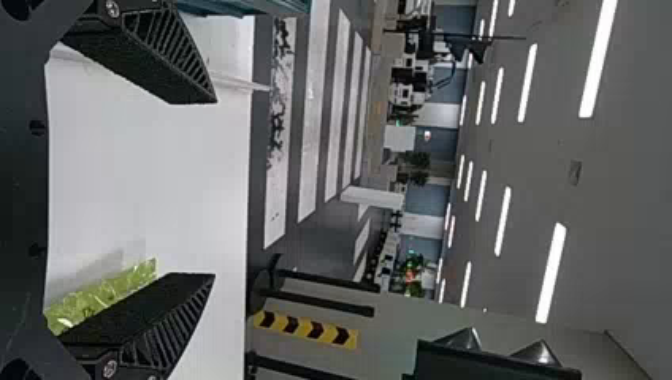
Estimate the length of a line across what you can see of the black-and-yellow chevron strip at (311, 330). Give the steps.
True span ≈ 78.2 cm
Endpoints: (254, 317), (357, 341)
Span in the image = √((357 − 254)² + (341 − 317)²) = 106 px
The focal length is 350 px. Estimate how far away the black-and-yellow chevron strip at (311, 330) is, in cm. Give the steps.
Depth = focal length × true span / span in the image = 350 × 78.2 / 106 = 258.2 cm
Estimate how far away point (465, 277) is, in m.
8.687
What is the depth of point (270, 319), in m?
2.556
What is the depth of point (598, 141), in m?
3.211
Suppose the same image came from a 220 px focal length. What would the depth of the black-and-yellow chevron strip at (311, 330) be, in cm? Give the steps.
Depth = focal length × true span / span in the image = 220 × 78.2 / 106 = 162.3 cm
